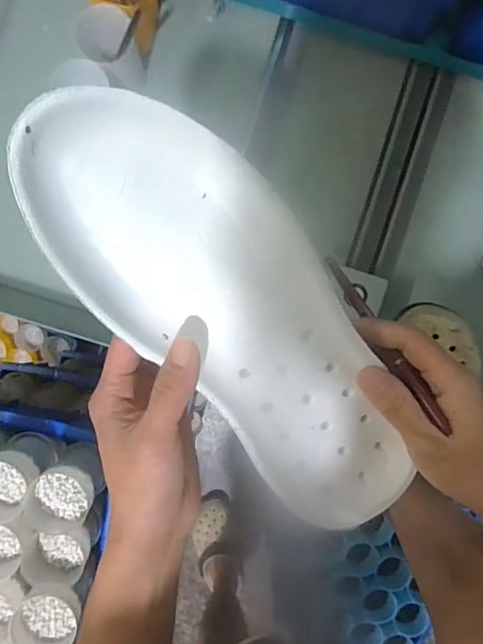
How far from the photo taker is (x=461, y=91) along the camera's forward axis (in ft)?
2.103

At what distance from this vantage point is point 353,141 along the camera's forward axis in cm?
64.2

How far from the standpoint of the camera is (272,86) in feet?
2.133

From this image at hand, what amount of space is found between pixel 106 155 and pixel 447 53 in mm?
515

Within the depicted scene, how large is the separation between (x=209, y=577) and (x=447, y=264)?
3.088ft

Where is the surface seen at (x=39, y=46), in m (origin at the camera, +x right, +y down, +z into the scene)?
(-0.269, -0.368, 0.650)

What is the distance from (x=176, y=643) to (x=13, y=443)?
0.978 meters

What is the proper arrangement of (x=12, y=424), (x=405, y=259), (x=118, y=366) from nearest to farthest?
(x=118, y=366)
(x=12, y=424)
(x=405, y=259)

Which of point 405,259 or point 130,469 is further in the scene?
point 405,259

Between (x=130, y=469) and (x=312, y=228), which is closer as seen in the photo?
(x=130, y=469)

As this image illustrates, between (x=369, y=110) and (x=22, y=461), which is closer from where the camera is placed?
(x=22, y=461)

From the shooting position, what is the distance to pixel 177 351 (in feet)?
0.865

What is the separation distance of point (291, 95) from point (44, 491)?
564 millimetres

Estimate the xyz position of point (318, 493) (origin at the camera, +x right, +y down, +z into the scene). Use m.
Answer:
(0.051, 0.113, 0.324)

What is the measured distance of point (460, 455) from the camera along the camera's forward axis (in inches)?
11.30

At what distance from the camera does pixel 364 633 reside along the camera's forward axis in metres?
0.871

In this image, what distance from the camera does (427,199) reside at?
0.640 m

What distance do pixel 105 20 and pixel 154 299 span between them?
42.5 centimetres

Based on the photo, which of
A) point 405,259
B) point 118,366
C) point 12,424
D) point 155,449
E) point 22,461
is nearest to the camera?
point 155,449

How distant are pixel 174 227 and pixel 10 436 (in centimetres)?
41.9

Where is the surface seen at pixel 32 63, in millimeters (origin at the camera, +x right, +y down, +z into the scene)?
(-278, -345, 650)

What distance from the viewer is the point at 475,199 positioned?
25.12 inches

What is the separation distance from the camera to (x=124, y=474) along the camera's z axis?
0.264m
